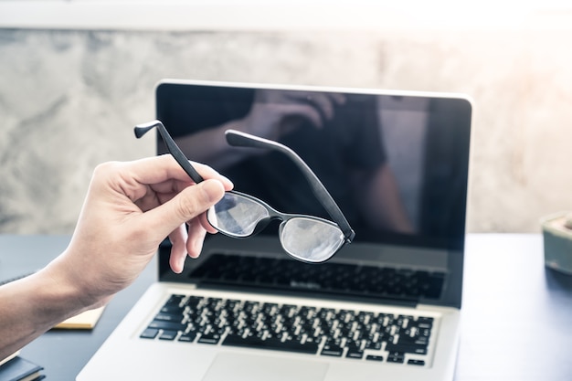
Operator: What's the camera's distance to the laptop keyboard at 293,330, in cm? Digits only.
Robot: 107.1
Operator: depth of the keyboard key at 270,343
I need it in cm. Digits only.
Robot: 104.5
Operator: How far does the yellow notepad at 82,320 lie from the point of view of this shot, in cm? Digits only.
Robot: 109.5
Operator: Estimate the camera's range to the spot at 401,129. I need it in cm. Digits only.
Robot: 110.2
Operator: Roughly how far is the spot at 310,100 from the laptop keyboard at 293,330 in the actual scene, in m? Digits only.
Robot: 0.231
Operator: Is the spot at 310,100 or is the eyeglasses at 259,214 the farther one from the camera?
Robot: spot at 310,100
